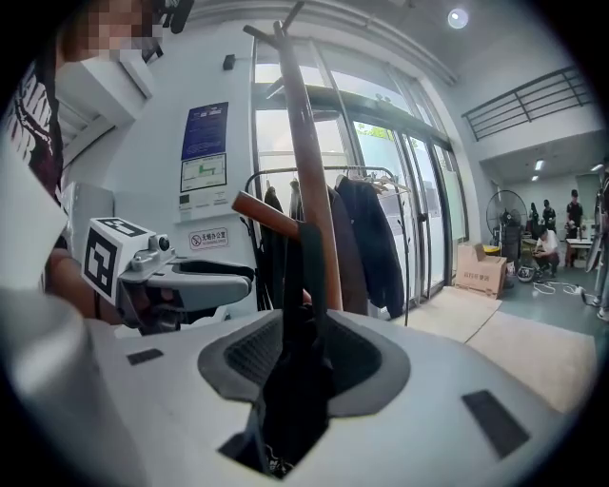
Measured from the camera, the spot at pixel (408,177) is 1455mm away.
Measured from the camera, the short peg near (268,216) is 128mm away.
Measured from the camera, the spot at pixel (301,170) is 161mm away.
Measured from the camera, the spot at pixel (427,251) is 1533mm away.
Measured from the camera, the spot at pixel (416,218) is 1477mm away.
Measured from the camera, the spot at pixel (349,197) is 718mm away.
